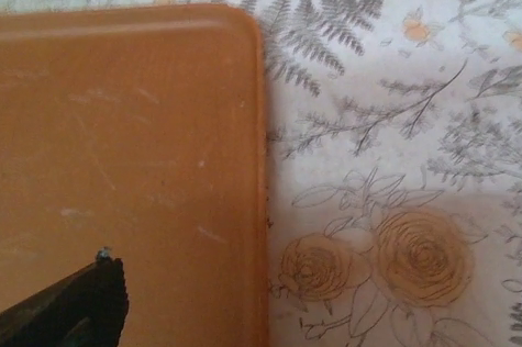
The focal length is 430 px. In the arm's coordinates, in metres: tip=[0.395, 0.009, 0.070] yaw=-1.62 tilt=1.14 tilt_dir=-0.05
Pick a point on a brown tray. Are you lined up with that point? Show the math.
Brown tray: at (114, 131)
Where the gripper would land if lowered vertically: (326, 345)
Gap right in the picture ≈ -0.096 m
Gap up in the picture ≈ 0.089 m
Picture right, in the arm's axes = (cos(yaw), sin(yaw)) = (cos(-1.62), sin(-1.62)) = (-0.049, -0.999)
Picture up, in the arm's axes = (-sin(yaw), cos(yaw)) = (0.999, -0.049)
Move = gap right * picture right + gap up * picture up = -0.096 * (-0.049, -0.999) + 0.089 * (0.999, -0.049) = (0.094, 0.092) m
Goal = tip + move = (0.395, 0.009) + (0.094, 0.092) = (0.489, 0.101) m
Distance to move = sqrt(0.094^2 + 0.092^2) = 0.132 m
Lined up (within 0.02 m)? 0.132 >= 0.02, so no
